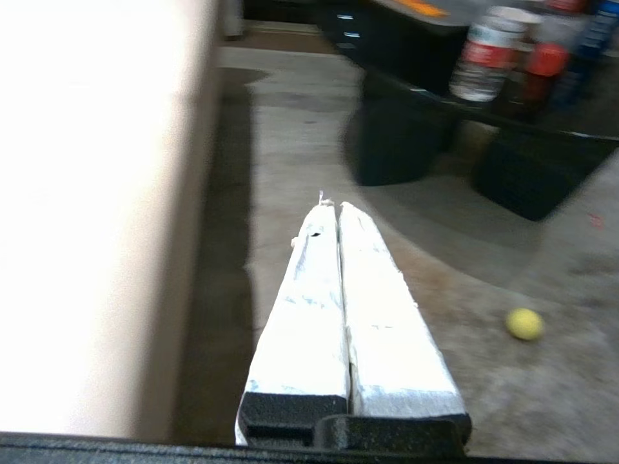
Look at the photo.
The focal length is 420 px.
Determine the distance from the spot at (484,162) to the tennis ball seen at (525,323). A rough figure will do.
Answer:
51 cm.
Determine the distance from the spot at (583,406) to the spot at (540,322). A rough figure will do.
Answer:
17 cm.
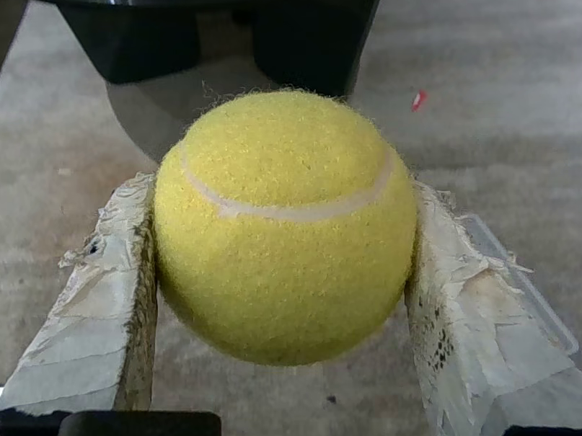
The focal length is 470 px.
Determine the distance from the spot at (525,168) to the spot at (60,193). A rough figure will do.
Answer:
93 cm.
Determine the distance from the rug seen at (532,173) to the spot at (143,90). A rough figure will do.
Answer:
85 cm.
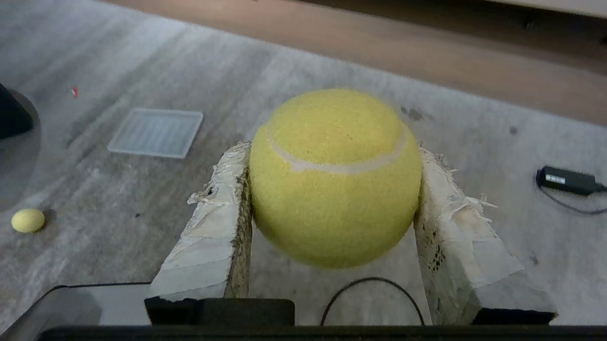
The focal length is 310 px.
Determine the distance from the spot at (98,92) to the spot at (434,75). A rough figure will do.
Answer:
123 cm.
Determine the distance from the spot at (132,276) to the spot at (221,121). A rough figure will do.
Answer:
52 cm.
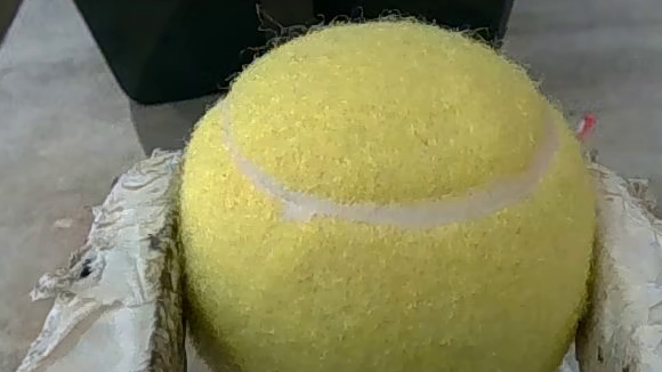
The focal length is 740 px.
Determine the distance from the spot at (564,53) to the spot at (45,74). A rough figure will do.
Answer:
91 cm.
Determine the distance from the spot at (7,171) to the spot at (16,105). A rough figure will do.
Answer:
17 cm.
